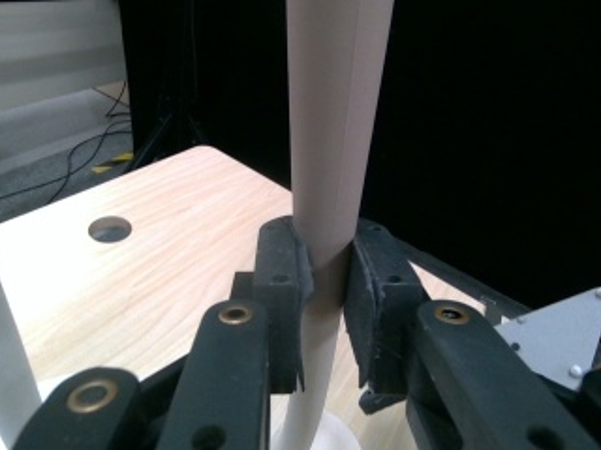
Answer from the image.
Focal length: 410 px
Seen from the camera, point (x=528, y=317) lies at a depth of 0.255m.
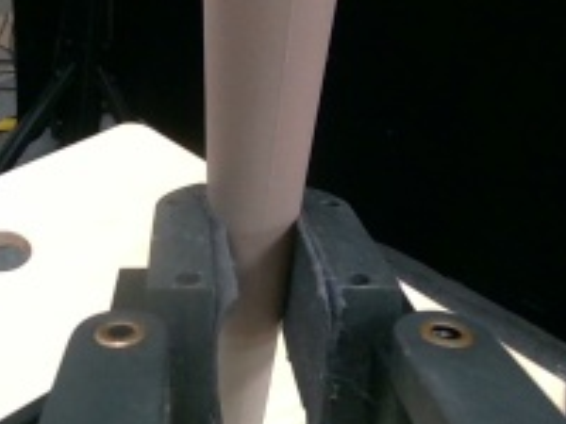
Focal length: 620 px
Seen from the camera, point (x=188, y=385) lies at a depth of 0.076m.
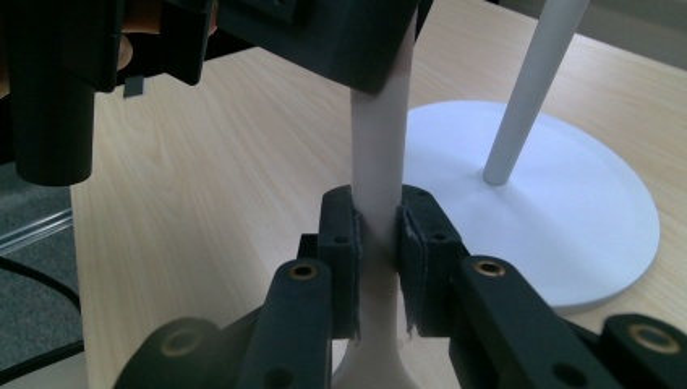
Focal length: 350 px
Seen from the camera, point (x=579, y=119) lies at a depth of 0.330m.
